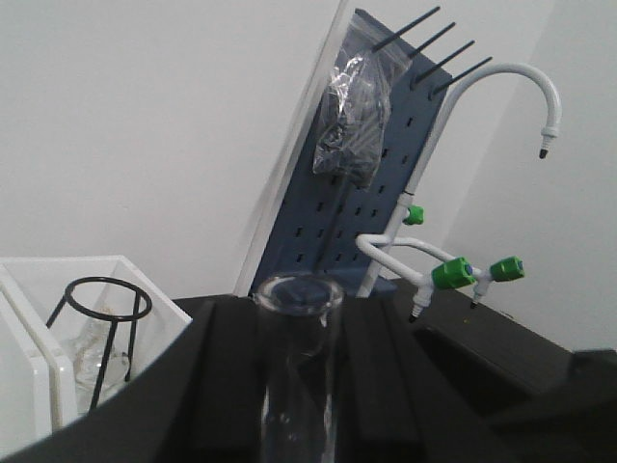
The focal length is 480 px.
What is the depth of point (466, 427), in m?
0.071
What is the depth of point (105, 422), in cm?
6.8
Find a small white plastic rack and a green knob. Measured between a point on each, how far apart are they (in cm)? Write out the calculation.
Small white plastic rack: at (33, 282), depth: about 51.5 cm
Green knob: at (455, 274), depth: about 67.3 cm
Gap across the image: about 50.5 cm
Depth gap = 67.3 - 51.5 = 15.8 cm
Distance = sqrt(gap across the image^2 + depth gap^2) = sqrt(50.5^2 + 15.8^2) = 52.9 cm
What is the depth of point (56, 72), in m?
0.520
